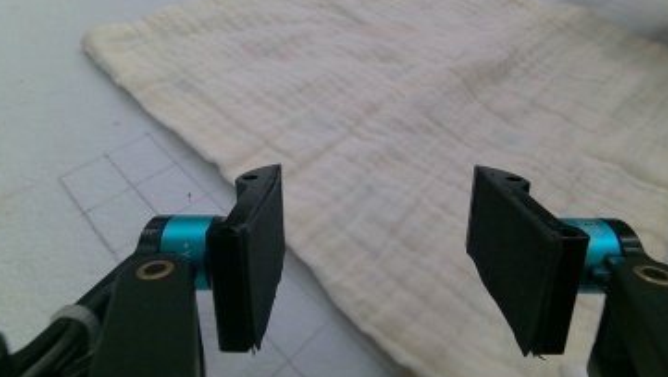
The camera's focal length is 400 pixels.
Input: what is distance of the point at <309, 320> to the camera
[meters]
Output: 0.133m
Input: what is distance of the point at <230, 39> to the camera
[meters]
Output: 0.239m
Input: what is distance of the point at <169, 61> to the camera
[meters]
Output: 0.219m
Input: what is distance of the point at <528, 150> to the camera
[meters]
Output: 0.196m
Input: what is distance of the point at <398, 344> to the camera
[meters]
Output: 0.130m
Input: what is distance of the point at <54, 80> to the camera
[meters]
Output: 0.202m
